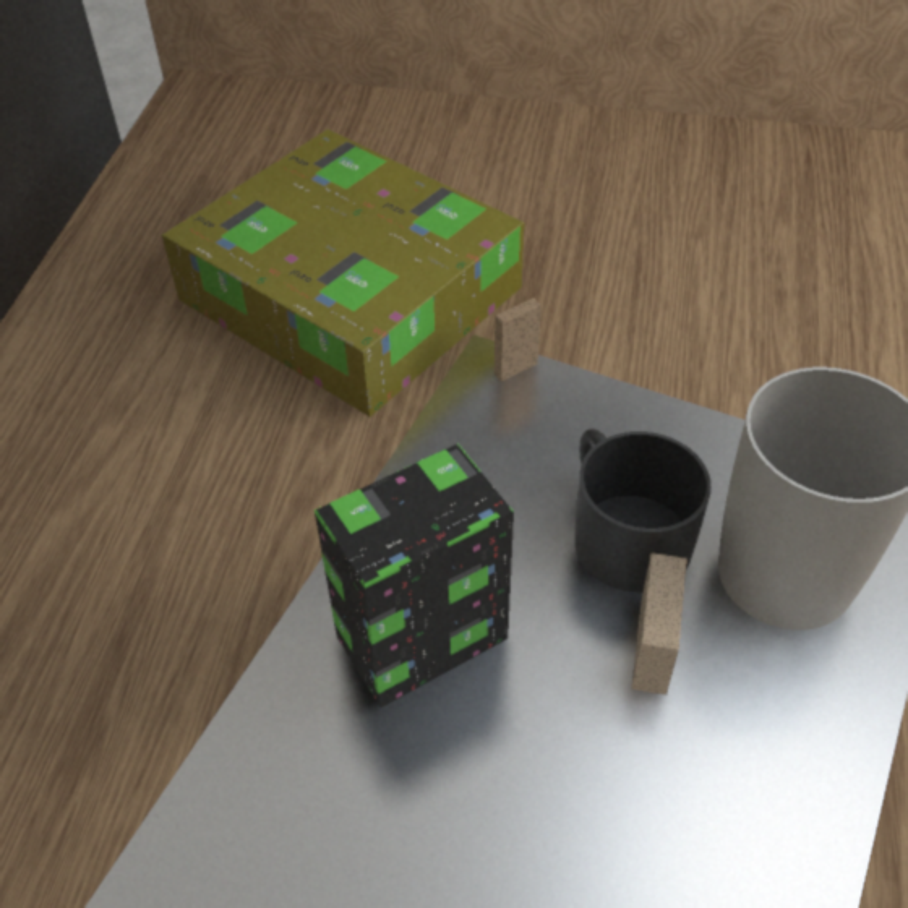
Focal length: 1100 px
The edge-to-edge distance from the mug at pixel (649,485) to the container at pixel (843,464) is 0.011 meters.
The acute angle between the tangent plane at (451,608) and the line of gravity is 0°.
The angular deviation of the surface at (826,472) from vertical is 3°.
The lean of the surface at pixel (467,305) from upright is 0°.
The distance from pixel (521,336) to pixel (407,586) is 0.305 meters.
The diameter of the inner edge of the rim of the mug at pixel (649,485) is 0.080 meters.
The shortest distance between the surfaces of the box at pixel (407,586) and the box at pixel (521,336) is 0.189 meters.
